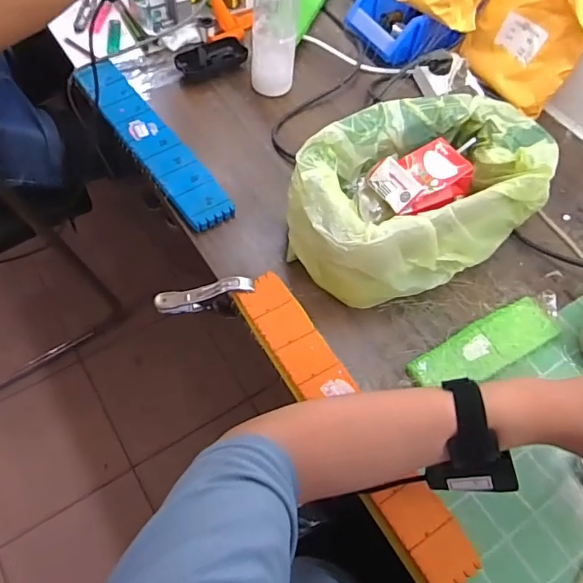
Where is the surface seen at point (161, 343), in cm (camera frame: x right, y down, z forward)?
(-32.2, 12.8, 121.5)

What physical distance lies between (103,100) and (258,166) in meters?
0.246

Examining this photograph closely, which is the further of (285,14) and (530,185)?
(285,14)

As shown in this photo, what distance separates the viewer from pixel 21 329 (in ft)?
4.226

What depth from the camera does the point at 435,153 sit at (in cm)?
58.0

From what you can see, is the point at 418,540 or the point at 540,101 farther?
the point at 540,101

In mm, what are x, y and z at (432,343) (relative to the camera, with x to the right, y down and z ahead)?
(155, 58, 548)

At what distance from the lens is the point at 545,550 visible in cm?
45.3

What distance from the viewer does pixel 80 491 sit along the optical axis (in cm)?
105.1

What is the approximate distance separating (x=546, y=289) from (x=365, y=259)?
25.1 cm

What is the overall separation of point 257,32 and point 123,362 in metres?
0.814

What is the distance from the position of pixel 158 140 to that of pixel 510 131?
444mm

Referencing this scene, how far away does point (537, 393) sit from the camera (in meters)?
0.357

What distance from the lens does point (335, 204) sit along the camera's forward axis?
523mm

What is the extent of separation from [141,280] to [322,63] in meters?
0.671

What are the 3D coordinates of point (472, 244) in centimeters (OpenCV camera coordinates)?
(20.4, -5.3, 56.3)

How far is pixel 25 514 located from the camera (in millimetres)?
1032

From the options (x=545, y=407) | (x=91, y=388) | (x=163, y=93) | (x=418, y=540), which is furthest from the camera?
(x=91, y=388)

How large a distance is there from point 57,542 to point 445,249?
97.9 cm

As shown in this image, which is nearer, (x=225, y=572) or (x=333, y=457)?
(x=225, y=572)

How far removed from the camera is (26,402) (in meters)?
1.153

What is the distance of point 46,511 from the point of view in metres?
1.033

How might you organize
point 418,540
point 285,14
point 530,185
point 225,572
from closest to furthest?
1. point 225,572
2. point 418,540
3. point 530,185
4. point 285,14
